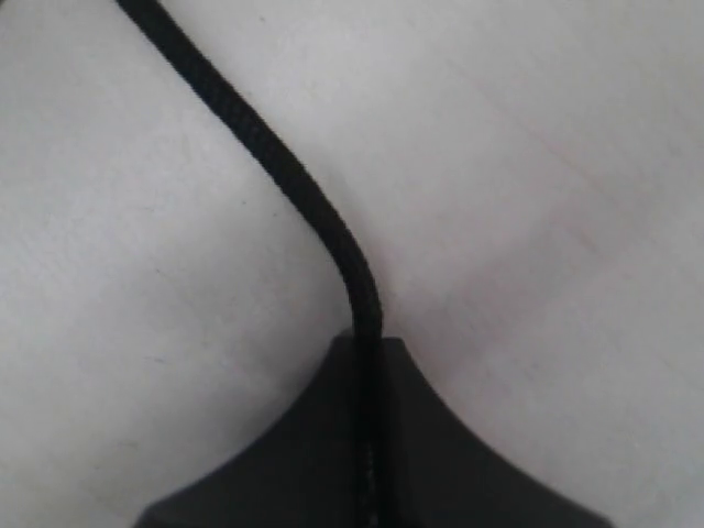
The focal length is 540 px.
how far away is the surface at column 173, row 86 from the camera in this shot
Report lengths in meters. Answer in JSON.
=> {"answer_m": 0.118}
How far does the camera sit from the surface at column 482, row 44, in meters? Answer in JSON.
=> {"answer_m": 0.122}
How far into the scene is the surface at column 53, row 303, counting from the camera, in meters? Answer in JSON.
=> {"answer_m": 0.121}
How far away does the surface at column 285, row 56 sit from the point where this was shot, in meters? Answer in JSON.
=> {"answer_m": 0.119}
